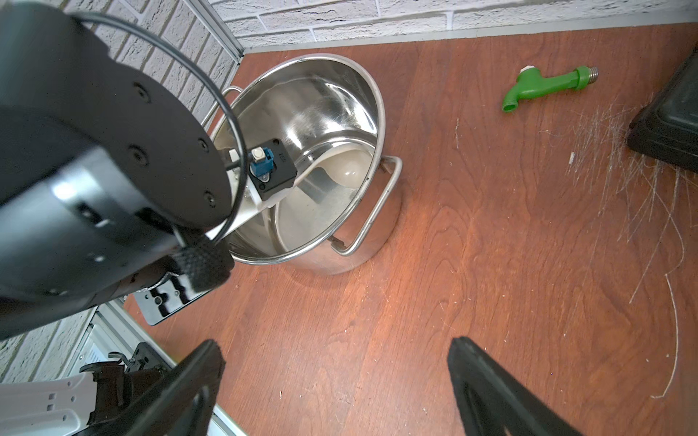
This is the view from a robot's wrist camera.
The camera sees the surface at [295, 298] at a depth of 0.41 metres.
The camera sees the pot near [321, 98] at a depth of 0.41 metres.
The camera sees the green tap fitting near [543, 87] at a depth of 0.35 metres.
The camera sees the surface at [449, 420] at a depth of 0.29 metres.
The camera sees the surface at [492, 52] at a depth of 0.42 metres.
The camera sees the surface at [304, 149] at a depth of 0.47 metres.
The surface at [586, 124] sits 0.33 metres from the camera.
